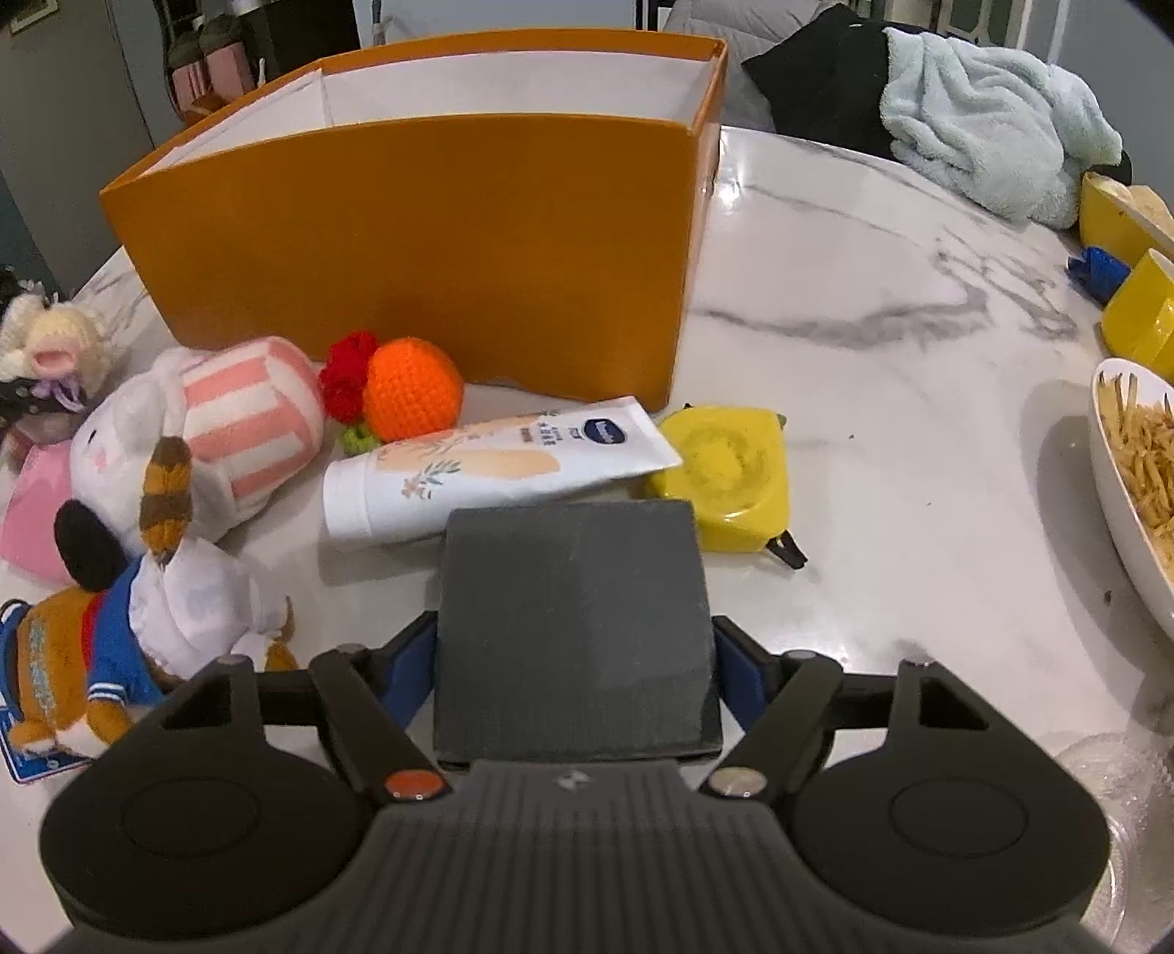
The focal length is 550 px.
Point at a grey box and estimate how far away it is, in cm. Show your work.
Location: (577, 624)
Edges: (437, 639), (711, 626)
Size in the image = √((711 − 437)² + (639 − 626)²) = 274 px
Physical size ≈ 6.3 cm
Distance from the camera = focal length × physical size ÷ size in the image = 550 × 6.3 ÷ 274 = 12.6 cm
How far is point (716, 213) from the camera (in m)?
0.312
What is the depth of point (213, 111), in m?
1.641
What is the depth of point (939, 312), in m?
0.261
